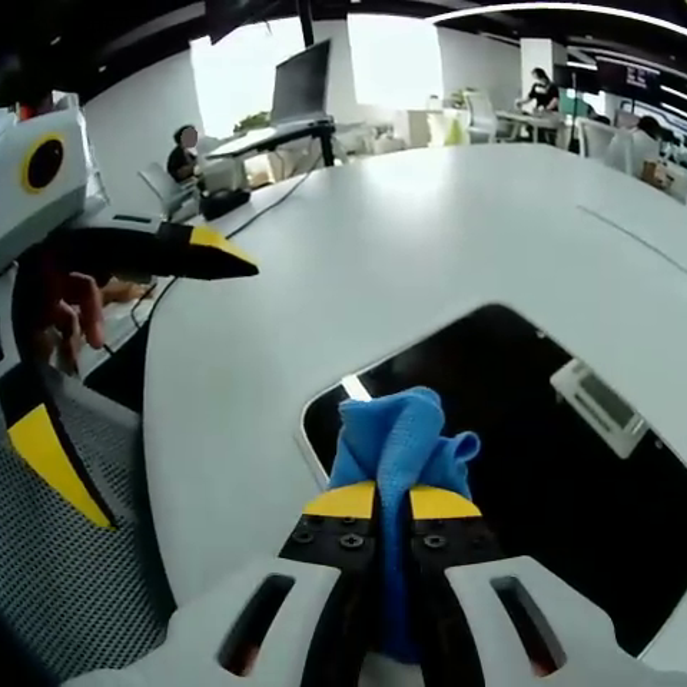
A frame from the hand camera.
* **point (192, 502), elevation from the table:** 0 millimetres
